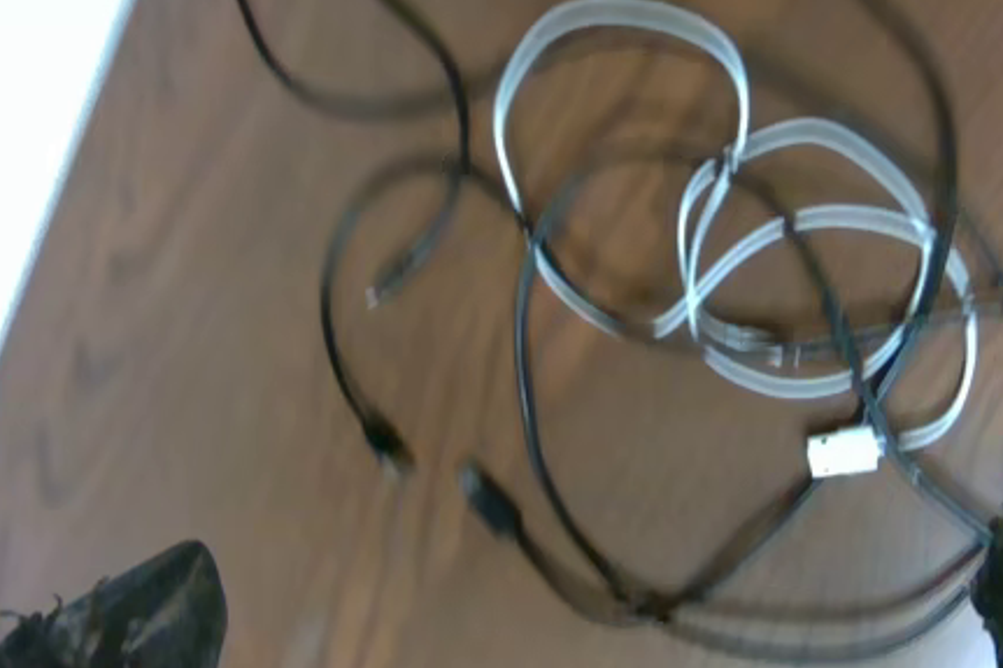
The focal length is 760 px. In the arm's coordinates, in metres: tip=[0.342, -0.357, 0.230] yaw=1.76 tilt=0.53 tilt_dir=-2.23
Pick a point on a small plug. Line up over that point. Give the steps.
Small plug: pixel (492, 506)
Going straight down, the gripper lands at: (790, 393)
Offset right in the picture: about -0.144 m
Offset up in the picture: about -0.064 m
Picture right, in the arm's axes = (cos(yaw), sin(yaw)) = (cos(1.76), sin(1.76)) = (-0.188, 0.982)
Picture up, in the arm's axes = (-sin(yaw), cos(yaw)) = (-0.982, -0.188)
Move = offset right * picture right + offset up * picture up = -0.144 * (-0.188, 0.982) + (-0.064) * (-0.982, -0.188) = (0.090, -0.129) m
Target = tip + move = (0.342, -0.357) + (0.090, -0.129) = (0.432, -0.486) m
Distance to move = sqrt(0.090^2 + (-0.129)^2) = 0.157 m
Lined up before the move (within 0.02 m)? 0.157 >= 0.02, so no
